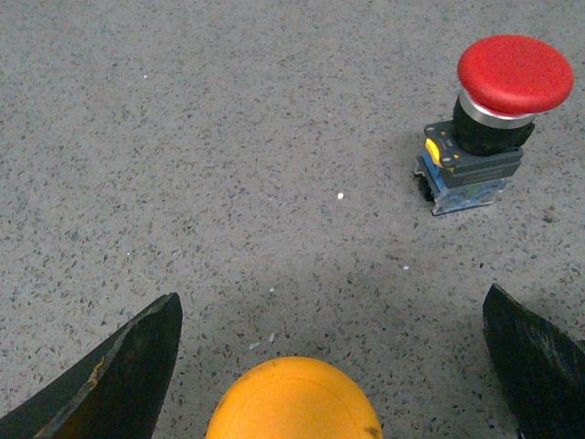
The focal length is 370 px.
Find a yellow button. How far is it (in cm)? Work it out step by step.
Position in the image: (291, 397)
Endpoints: (223, 397), (366, 397)
Size in pixels = 366 - 223 = 143 px
Real size ≈ 3.3 cm
Depth = focal length × real size / size in pixels = 370 × 3.3 / 143 = 8.5 cm
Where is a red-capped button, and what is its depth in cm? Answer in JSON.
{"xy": [515, 75], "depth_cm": 12.6}
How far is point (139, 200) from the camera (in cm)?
20.0
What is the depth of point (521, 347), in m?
0.084
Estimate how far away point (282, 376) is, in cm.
8.3
